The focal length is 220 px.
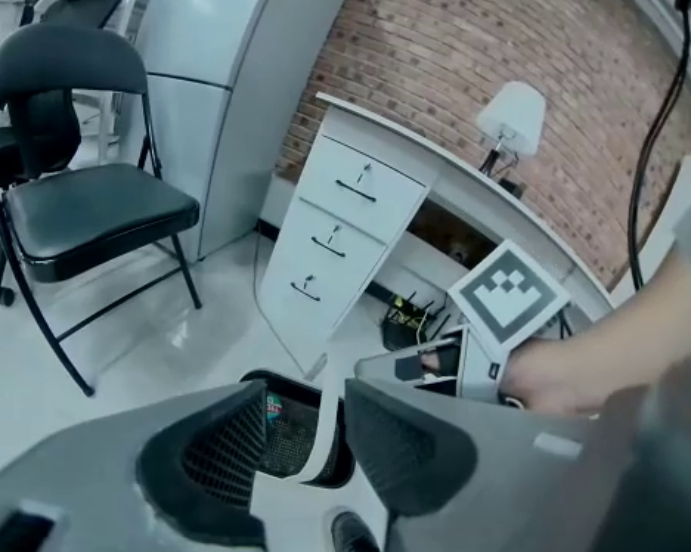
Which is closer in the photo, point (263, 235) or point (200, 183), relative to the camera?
point (200, 183)

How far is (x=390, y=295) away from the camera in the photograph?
1.284 m

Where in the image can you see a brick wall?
[499,33]

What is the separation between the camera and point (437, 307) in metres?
1.242

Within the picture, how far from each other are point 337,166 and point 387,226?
208 mm

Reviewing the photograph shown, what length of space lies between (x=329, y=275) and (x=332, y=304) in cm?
11.3

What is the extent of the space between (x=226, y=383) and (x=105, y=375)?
0.346m

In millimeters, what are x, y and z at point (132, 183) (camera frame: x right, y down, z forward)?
(-510, -232, 370)

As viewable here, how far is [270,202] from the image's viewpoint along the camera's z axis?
1160mm

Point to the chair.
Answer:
(93,219)

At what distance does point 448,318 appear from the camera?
111.5cm

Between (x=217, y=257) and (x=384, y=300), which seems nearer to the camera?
(x=217, y=257)

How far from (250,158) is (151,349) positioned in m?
0.784

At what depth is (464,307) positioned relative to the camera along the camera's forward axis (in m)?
0.163

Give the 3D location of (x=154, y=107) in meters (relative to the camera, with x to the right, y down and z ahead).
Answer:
(-0.599, -0.569, 0.456)

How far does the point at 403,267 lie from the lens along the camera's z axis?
1.182 metres

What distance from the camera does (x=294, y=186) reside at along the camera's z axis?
111.5cm

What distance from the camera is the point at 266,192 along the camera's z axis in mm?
1123

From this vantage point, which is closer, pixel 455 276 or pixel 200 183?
pixel 200 183
